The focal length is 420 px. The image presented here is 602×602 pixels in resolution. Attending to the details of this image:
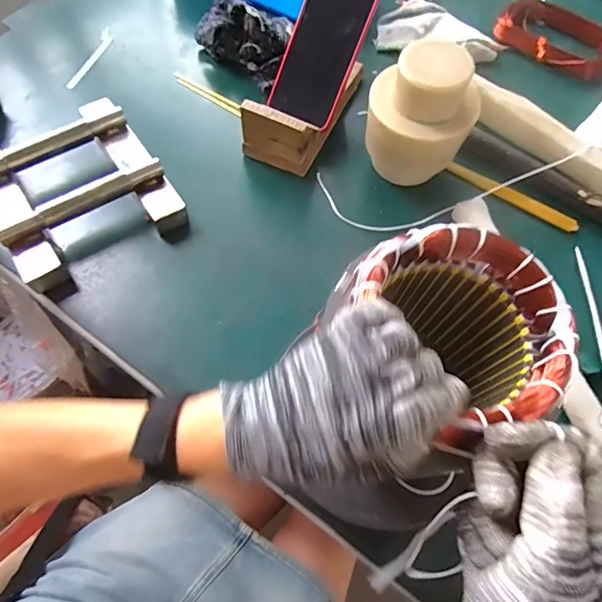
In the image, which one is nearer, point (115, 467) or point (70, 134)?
point (115, 467)

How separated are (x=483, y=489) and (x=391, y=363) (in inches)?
2.90

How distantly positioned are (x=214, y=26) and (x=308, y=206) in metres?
0.275

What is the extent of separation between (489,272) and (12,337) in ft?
3.185

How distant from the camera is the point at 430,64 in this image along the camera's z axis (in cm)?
42.4

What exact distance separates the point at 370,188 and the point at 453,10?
0.435 meters

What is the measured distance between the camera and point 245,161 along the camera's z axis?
534 millimetres

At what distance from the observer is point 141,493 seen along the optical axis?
0.547 metres

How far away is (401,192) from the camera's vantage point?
0.527 m

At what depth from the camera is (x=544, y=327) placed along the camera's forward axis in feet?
0.888

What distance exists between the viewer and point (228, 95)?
61.8 cm

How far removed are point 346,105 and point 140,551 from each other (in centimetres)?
60.6

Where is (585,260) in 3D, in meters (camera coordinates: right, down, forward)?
(0.315, -0.043, 0.489)

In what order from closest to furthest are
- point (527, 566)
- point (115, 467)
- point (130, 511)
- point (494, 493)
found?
1. point (527, 566)
2. point (494, 493)
3. point (115, 467)
4. point (130, 511)

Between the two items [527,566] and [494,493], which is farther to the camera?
[494,493]

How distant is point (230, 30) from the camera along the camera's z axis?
566 millimetres

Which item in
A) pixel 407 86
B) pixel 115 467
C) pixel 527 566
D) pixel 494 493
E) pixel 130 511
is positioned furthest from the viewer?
pixel 130 511

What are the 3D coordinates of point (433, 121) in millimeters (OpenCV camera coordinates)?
(134, -181, 453)

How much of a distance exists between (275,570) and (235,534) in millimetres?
62

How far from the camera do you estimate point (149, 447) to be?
242 mm

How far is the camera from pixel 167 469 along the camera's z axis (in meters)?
0.243

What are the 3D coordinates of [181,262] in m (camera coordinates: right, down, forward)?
(-0.132, -0.040, 0.461)
